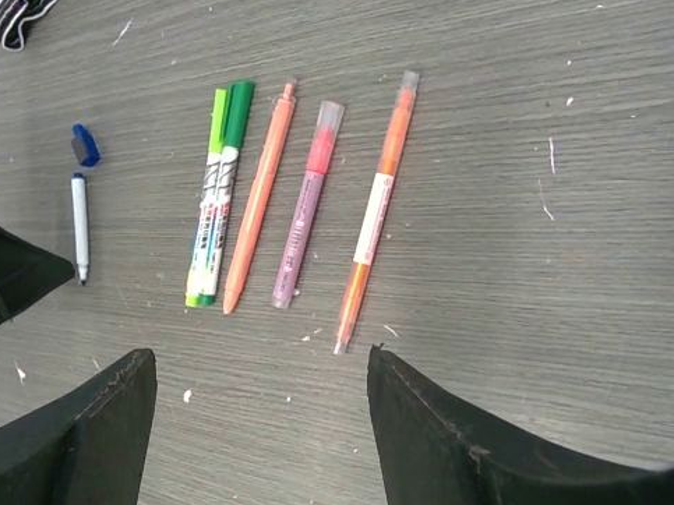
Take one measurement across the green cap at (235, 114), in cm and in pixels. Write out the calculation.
Actual size ≈ 3.9 cm
Edges: (229, 145), (243, 81)
Size in pixels = √((243 − 229)² + (145 − 81)²) = 66 px
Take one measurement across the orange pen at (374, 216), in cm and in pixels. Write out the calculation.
Actual size ≈ 15.4 cm
Edges: (338, 354), (413, 72)
Size in pixels = √((413 − 338)² + (354 − 72)²) = 292 px
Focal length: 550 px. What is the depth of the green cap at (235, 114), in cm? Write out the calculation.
Depth = focal length × actual size ÷ size in pixels = 550 × 3.9 ÷ 66 = 32.5 cm
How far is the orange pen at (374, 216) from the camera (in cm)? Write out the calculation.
Depth = focal length × actual size ÷ size in pixels = 550 × 15.4 ÷ 292 = 29.0 cm
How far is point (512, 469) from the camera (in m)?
0.067
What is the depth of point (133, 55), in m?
0.397
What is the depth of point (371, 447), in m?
0.299
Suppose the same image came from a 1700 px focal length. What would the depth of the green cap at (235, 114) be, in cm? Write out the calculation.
Depth = focal length × actual size ÷ size in pixels = 1700 × 3.9 ÷ 66 = 100.5 cm
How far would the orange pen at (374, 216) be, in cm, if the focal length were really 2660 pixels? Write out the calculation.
Depth = focal length × actual size ÷ size in pixels = 2660 × 15.4 ÷ 292 = 140.3 cm
